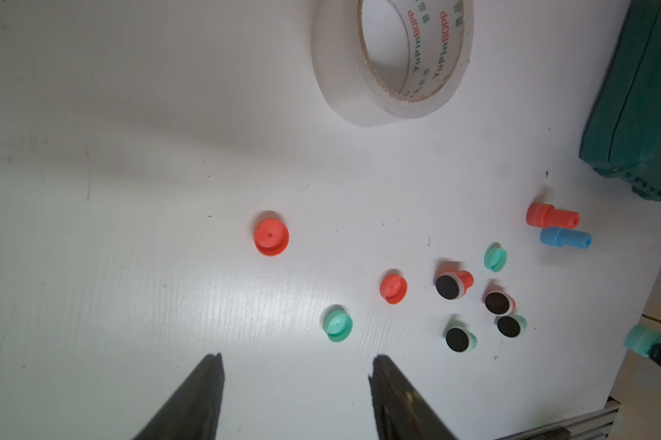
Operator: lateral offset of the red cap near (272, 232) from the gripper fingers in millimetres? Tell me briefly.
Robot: 19 mm to the left, more or less.
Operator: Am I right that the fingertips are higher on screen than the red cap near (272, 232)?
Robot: No.
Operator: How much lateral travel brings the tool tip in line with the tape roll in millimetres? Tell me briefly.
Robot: Looks like 37 mm to the right.
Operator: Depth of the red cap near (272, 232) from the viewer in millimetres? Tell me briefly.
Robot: 191 mm or so.
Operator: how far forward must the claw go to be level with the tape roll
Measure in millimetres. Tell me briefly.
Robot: Something like 112 mm.
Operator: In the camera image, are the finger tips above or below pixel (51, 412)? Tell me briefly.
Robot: The finger tips appear above pixel (51, 412) in the camera image.
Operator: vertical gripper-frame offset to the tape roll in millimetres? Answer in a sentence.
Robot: I'd say 86 mm up.
